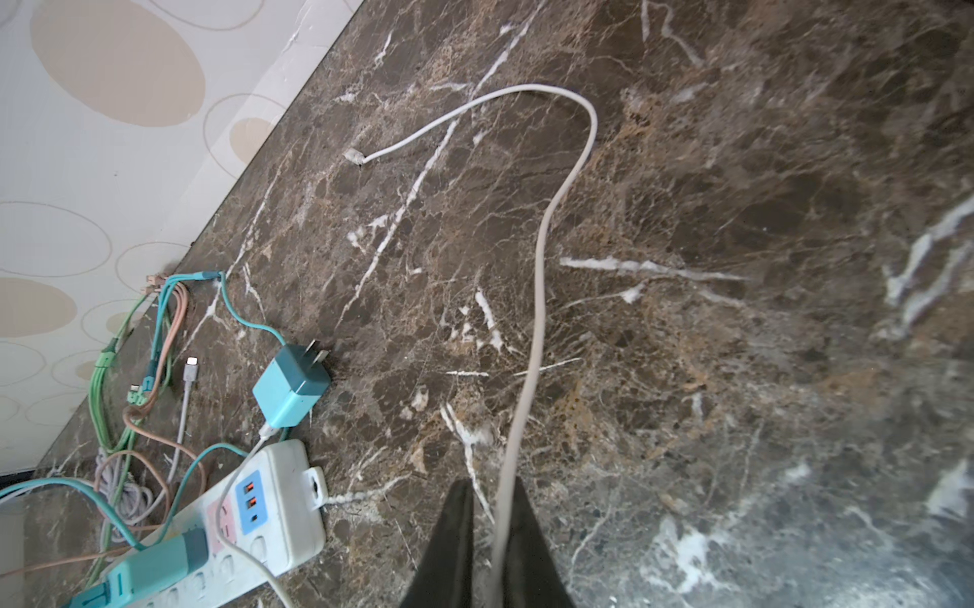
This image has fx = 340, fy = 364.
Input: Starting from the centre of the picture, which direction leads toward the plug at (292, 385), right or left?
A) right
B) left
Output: B
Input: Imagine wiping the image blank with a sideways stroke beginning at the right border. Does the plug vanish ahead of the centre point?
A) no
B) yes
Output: A
